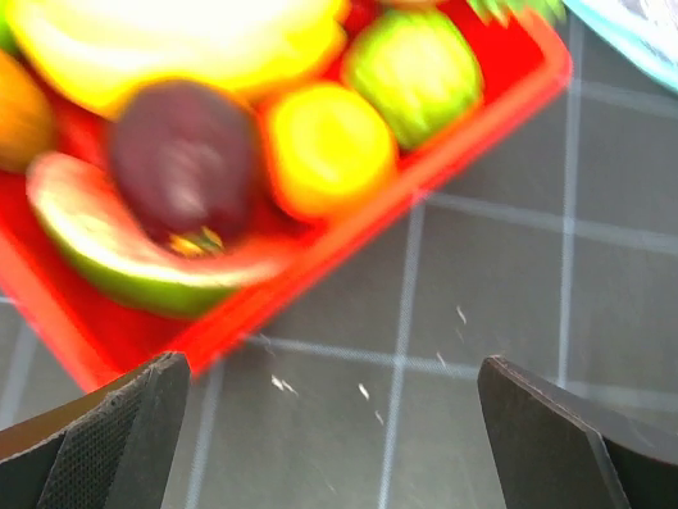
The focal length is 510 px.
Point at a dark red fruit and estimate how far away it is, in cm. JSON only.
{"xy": [185, 144], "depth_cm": 21.7}
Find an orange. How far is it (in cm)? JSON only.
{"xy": [331, 148], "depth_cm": 25.3}
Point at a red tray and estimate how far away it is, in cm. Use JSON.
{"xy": [26, 266], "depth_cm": 20.5}
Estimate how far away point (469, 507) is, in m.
0.29
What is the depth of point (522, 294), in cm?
31.9
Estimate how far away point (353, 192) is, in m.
0.26
